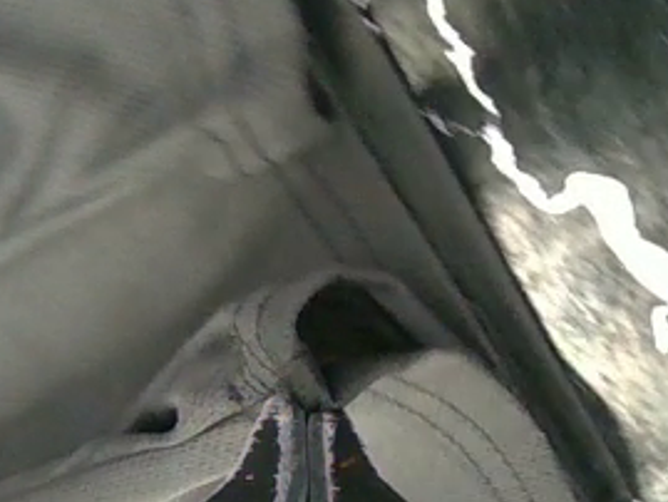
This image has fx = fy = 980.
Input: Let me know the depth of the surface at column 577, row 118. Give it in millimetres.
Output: 159 mm
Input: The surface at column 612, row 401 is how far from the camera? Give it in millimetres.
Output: 184 mm
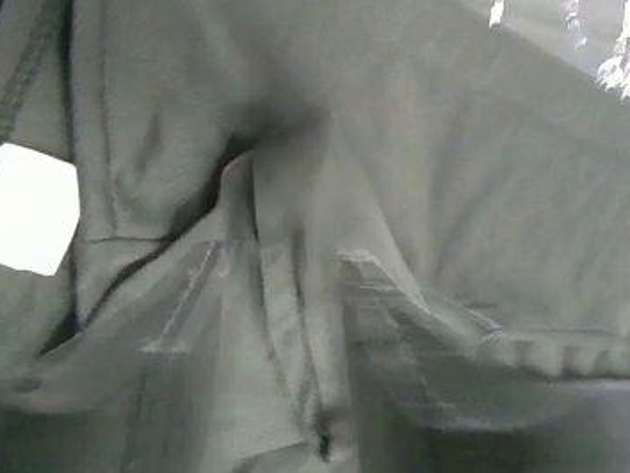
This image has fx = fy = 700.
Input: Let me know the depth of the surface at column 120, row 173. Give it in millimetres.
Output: 187 mm
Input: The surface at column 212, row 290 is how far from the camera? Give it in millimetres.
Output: 113 mm
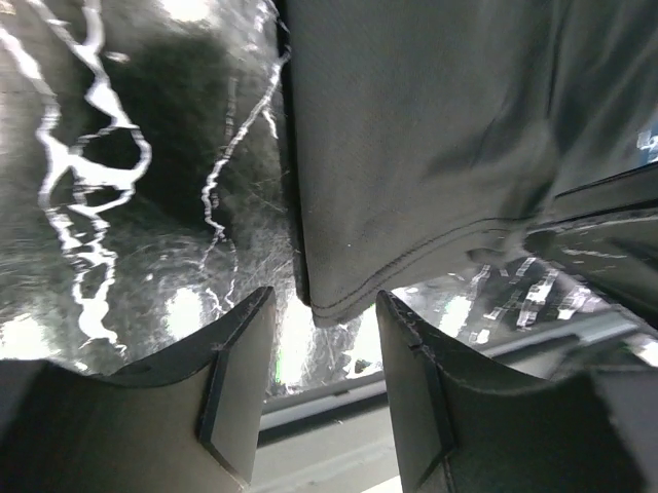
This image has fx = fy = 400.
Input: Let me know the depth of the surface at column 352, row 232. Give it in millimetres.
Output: 175 mm
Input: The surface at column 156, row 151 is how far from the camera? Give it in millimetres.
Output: 121 mm
